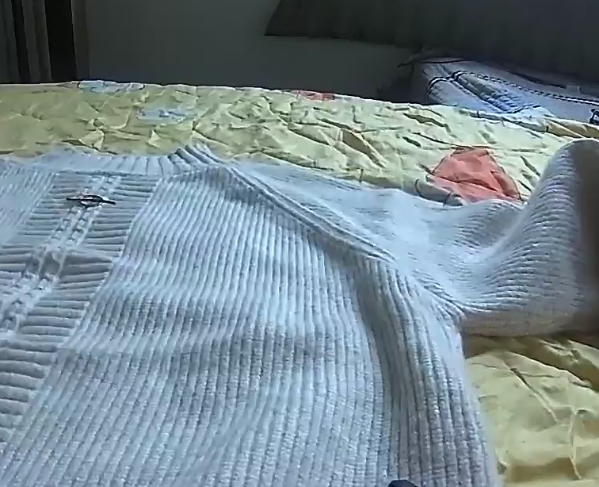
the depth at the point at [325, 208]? 42.6 centimeters
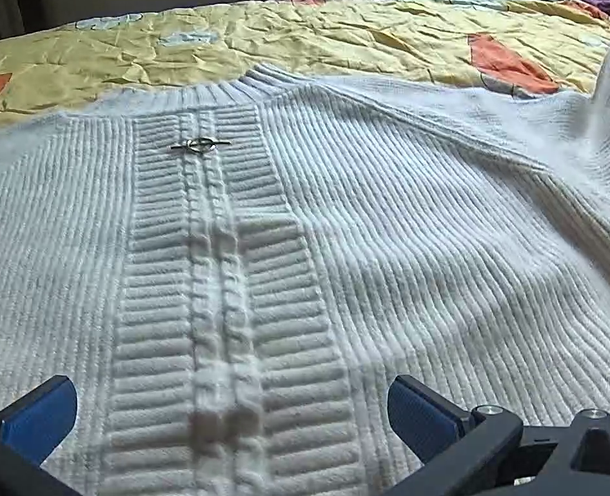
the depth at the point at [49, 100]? 32.9 centimeters
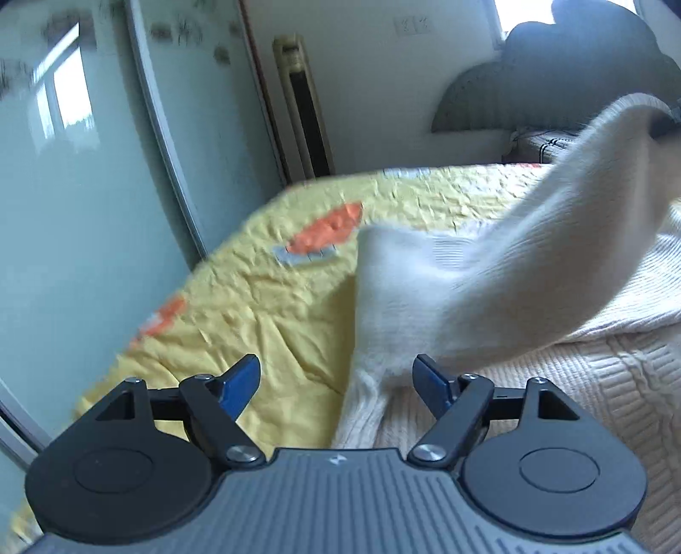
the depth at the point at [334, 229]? 45.6 centimeters
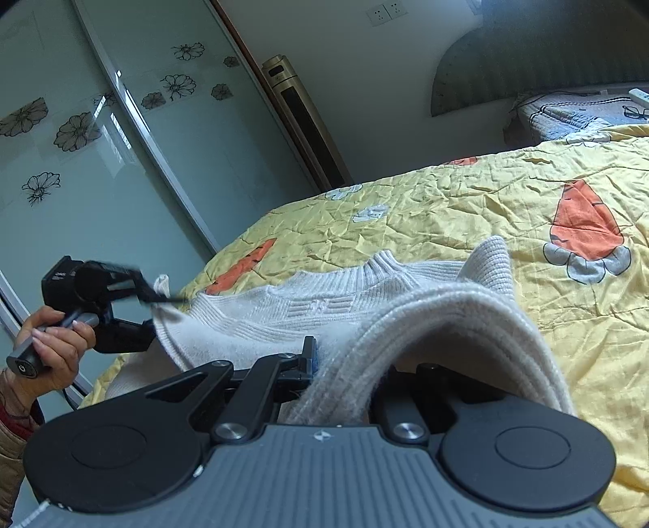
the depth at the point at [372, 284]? 33.1 centimeters
